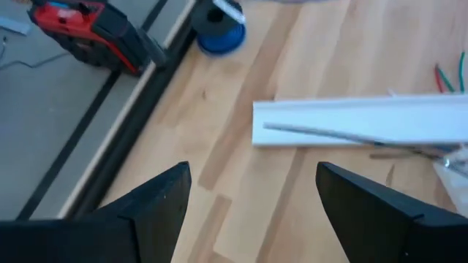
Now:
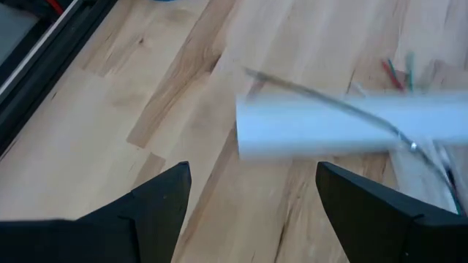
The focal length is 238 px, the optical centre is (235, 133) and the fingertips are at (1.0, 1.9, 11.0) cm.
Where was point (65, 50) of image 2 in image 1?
[144, 111]
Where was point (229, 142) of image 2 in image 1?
[289, 181]
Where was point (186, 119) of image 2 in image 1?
[247, 162]
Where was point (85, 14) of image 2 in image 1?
[159, 80]
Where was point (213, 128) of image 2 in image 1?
[273, 168]
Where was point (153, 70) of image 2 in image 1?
[214, 119]
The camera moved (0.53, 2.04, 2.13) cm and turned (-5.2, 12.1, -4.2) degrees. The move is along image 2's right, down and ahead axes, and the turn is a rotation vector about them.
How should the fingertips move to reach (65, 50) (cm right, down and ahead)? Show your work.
Same point in image 1: (144, 111)
Lens distortion: small
With the camera's turn undone = (144, 111) rotated by (5.2, -12.1, 4.2) degrees = (81, 76)
Shift in y = 76 - 50 = 26 px
Pixels from centre = 76 - 133 = -57 px
Depth = (focal length * move down - pixels from centre * move ahead) / shift = (238 * 2.04 - (-57) * 2.13) / 26 = (485.52 - (-121.41)) / 26 = 606.93 / 26 = 23.3 cm
Right of the camera ≈ -16.9 cm
Down from the camera ≈ -8.2 cm
From the fingertips = (right, down, depth) - fingertips = (-16.9, -8.2, 23.3) - (1.0, 1.9, 11.0) = (-17.9, -10.1, 12.3) cm
Is that point where the fingertips would close? no
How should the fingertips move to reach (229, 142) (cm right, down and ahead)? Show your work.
Same point in image 1: (289, 181)
Lens distortion: small
With the camera's turn undone = (289, 181) rotated by (5.2, -12.1, 4.2) degrees = (235, 160)
Shift in y = 160 - 142 = 18 px
Pixels from centre = 160 - 133 = 27 px
Depth = (focal length * move down - pixels from centre * move ahead) / shift = (238 * 2.04 - 27 * 2.13) / 18 = (485.52 - 57.51) / 18 = 428.01 / 18 = 23.8 cm
Right of the camera = (x - centre x) * depth / focal length = (229 - 235) * 23.8 / 238 = -0.6 cm
Down from the camera = (y - centre y) * depth / focal length = (142 - 133) * 23.8 / 238 = 0.9 cm
From the fingertips = (right, down, depth) - fingertips = (-0.6, 0.9, 23.8) - (1.0, 1.9, 11.0) = (-1.6, -1.0, 12.8) cm
Is that point where the fingertips would close? no
